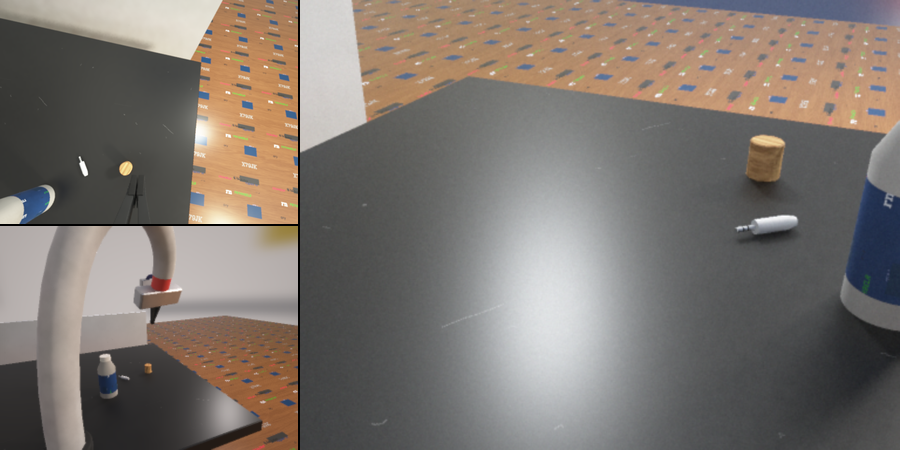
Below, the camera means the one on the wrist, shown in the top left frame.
What is the distance between the camera and the plug seen at column 83, row 167? Report lengths in centimeters. Answer: 27 cm
I'm wondering how far the plug seen at column 83, row 167 is from the bottle seen at column 26, row 205. Report lengths in centimeters. Answer: 9 cm
Is the bottle seen at column 26, row 205 farther from the camera than the point at column 193, row 29, or is it the other way around? Answer: The point at column 193, row 29
What's the 3D distance the point at column 240, row 35 to the cylinder seen at column 125, row 168? Report lengths in centimeters. Answer: 178 cm
